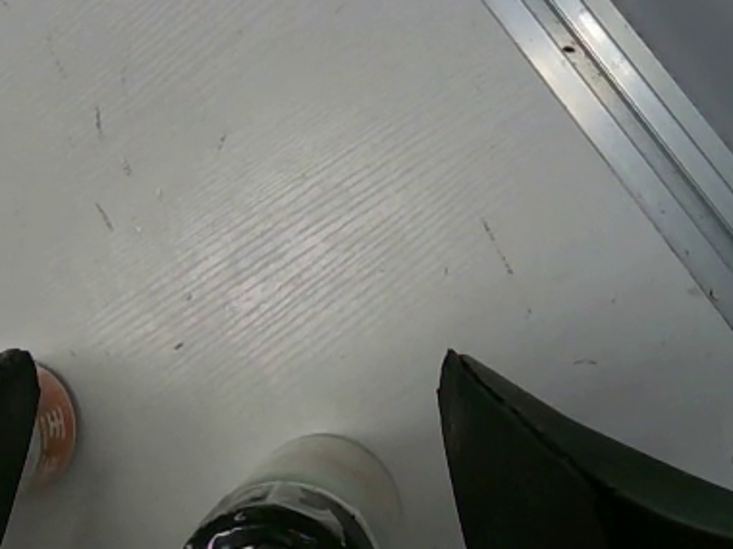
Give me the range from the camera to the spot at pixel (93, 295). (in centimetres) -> Depth: 33.4 centimetres.
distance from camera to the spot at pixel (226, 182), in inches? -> Approximately 13.0 inches.
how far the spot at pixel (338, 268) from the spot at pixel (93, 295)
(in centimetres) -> My estimate is 11.3 centimetres.
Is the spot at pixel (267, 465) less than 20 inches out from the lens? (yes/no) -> yes
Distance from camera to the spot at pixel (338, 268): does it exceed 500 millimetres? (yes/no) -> no
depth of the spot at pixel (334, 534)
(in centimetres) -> Approximately 21.3 centimetres.
